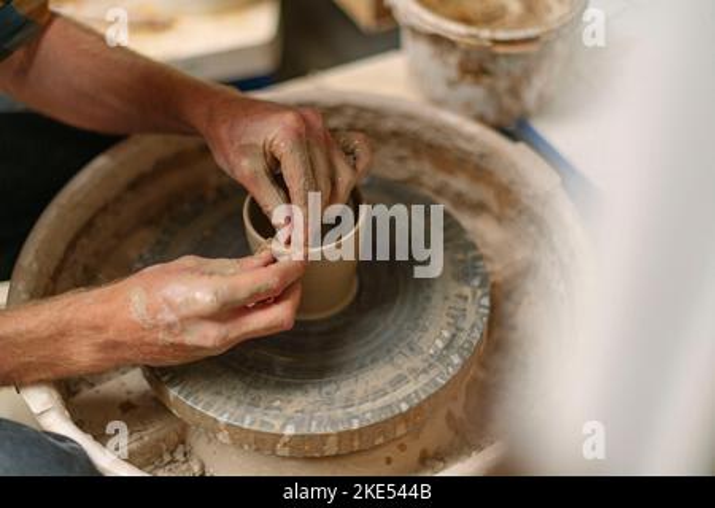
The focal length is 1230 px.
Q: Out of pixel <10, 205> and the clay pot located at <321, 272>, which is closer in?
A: clay pot located at <321, 272>
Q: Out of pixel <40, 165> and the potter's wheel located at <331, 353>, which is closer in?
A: potter's wheel located at <331, 353>
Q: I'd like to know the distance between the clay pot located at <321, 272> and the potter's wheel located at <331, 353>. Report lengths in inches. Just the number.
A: 2.8
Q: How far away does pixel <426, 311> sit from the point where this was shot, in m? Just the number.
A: 1.066
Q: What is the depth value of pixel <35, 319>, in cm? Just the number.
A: 97.5
